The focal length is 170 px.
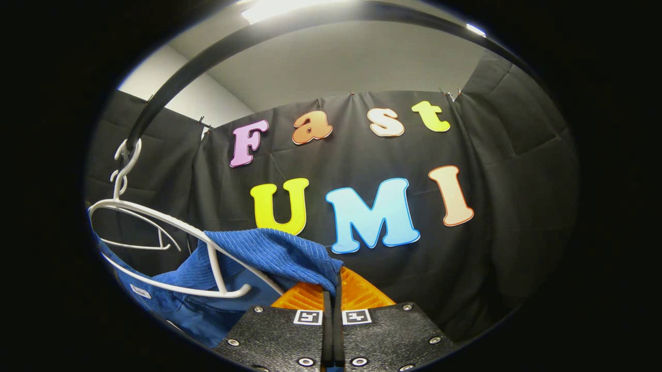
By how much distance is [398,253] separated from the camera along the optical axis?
0.54 m

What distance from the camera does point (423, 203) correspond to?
583 millimetres

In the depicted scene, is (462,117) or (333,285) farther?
(462,117)

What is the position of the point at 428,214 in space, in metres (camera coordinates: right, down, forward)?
(0.376, 0.107, 0.565)

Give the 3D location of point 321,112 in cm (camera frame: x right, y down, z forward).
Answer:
(-5.9, -48.5, 82.4)

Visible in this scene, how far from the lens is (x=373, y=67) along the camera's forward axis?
1.61m

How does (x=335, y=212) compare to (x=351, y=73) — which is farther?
(x=351, y=73)

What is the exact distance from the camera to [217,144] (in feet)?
2.93

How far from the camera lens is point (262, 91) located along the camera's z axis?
1941 millimetres

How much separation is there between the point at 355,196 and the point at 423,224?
30.1 centimetres

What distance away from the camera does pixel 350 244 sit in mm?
591

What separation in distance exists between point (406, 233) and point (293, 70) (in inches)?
95.76

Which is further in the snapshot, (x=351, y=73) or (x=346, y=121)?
(x=351, y=73)

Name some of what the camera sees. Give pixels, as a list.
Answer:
- blue garment (269, 253)
- black rail (217, 57)

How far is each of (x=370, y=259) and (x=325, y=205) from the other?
0.983ft

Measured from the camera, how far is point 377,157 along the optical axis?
684 mm

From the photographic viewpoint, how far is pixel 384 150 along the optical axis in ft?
2.26

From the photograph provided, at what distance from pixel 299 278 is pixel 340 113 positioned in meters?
0.89
